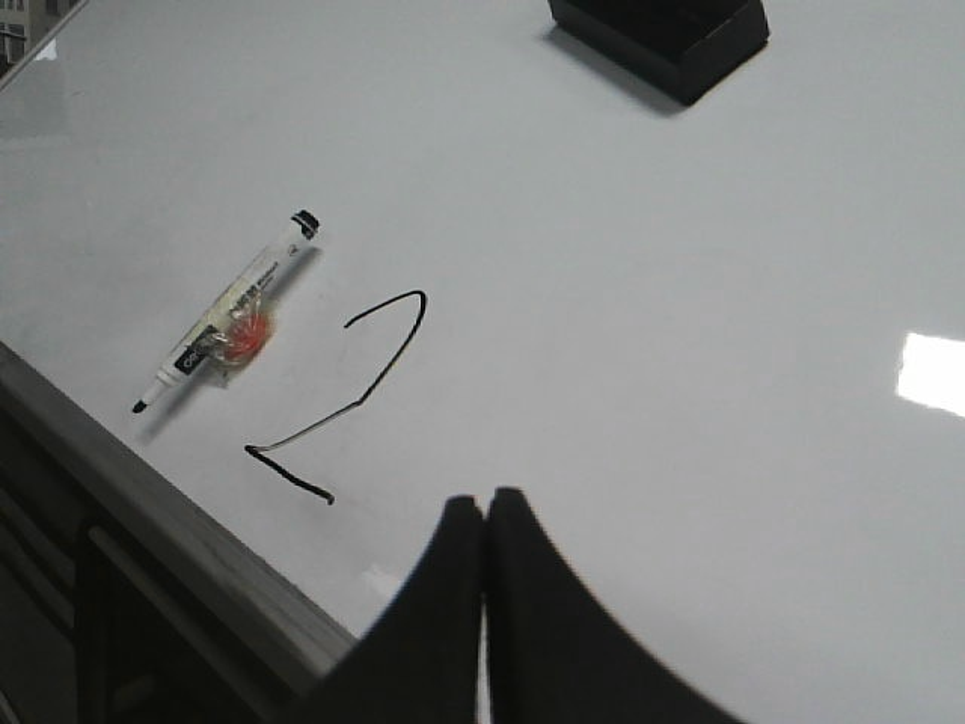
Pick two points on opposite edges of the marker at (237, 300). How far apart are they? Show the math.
Physical size ~ 13.7 cm
Opposite edges: (135, 412), (313, 218)
Size in the image = sqrt((313 - 135)**2 + (412 - 218)**2) = 263 px
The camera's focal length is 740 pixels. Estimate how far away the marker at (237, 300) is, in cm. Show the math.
Distance from the camera = focal length * physical size / size in the image = 740 * 13.7 / 263 = 38.5 cm
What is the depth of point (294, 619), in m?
0.301
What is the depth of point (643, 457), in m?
0.280
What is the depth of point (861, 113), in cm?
32.0
